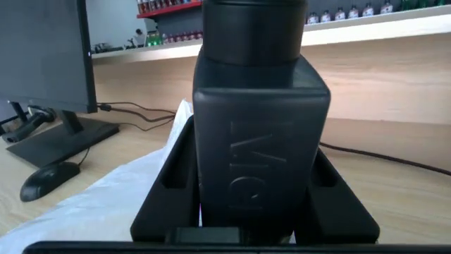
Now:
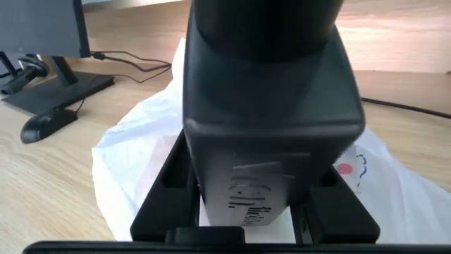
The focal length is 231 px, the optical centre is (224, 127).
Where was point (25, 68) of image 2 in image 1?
[34, 114]
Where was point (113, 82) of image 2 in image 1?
[118, 130]
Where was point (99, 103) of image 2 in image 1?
[102, 154]
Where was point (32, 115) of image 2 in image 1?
[35, 168]
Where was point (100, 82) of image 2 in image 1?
[105, 131]
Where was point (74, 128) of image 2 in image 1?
[75, 184]
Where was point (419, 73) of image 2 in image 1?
[426, 123]
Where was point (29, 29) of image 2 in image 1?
[40, 84]
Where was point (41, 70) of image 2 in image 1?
[48, 116]
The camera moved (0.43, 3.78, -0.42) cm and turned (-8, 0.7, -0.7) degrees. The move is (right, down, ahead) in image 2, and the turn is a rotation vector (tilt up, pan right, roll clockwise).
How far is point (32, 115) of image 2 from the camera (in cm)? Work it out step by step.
Same point in image 1: (35, 168)
Lens distortion: small
With the camera's turn undone = (35, 168) rotated by (8, -0.7, 0.7) degrees = (33, 133)
Shift in y = 133 - 115 = 18 px
Pixels from centre = 133 - 127 = 6 px
Depth = (focal length * move down - pixels from centre * move ahead) / shift = (231 * 3.78 - 6 * (-0.42)) / 18 = (873.18 - (-2.52)) / 18 = 875.7 / 18 = 48.7 cm
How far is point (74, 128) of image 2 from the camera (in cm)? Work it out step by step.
Same point in image 1: (75, 184)
Lens distortion: small
With the camera's turn undone = (75, 184) rotated by (8, -0.7, 0.7) degrees = (74, 149)
Shift in y = 149 - 128 = 21 px
Pixels from centre = 149 - 127 = 22 px
Depth = (focal length * move down - pixels from centre * move ahead) / shift = (231 * 3.78 - 22 * (-0.42)) / 21 = (873.18 - (-9.24)) / 21 = 882.42 / 21 = 42.0 cm
